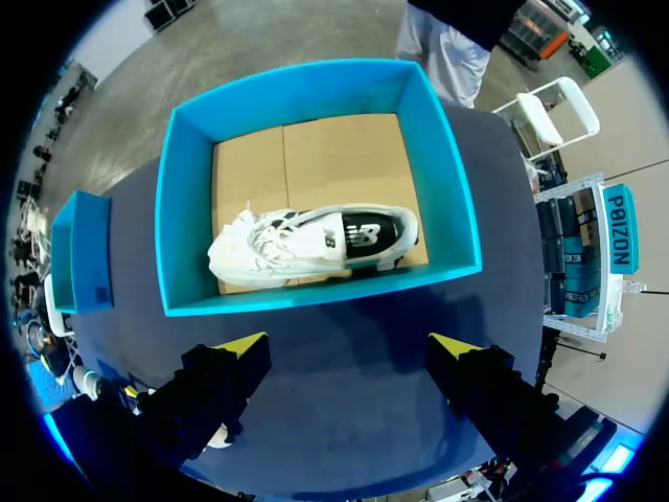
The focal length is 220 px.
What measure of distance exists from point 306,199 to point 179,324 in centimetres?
35.0

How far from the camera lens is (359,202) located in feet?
1.122

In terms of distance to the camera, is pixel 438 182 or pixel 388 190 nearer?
pixel 438 182

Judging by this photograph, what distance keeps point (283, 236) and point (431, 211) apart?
209 mm

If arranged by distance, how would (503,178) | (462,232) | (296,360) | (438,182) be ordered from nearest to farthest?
(462,232) → (438,182) → (296,360) → (503,178)

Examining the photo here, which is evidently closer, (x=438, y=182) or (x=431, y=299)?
(x=438, y=182)

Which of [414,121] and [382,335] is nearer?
[414,121]

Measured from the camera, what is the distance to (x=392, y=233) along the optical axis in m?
0.293

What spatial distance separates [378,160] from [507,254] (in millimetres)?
309

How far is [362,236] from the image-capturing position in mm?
294

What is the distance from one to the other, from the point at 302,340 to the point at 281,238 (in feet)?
0.591

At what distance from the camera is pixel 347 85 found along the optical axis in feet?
0.848

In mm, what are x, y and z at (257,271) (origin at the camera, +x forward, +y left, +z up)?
(254, 112, -18)

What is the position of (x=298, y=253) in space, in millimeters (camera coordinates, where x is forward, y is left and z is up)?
(244, 57, 4)

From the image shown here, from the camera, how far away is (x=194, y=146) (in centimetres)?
26.6

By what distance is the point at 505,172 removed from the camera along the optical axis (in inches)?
14.26

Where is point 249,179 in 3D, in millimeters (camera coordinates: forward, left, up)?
(332, 171, 133)

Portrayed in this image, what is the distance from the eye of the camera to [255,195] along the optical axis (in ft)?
1.091

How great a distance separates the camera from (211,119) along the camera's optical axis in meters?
0.255

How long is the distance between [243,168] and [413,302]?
1.215 feet

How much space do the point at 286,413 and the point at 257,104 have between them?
0.540 meters

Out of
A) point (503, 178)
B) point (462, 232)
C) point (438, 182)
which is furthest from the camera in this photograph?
point (503, 178)

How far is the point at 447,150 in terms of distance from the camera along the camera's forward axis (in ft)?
0.726
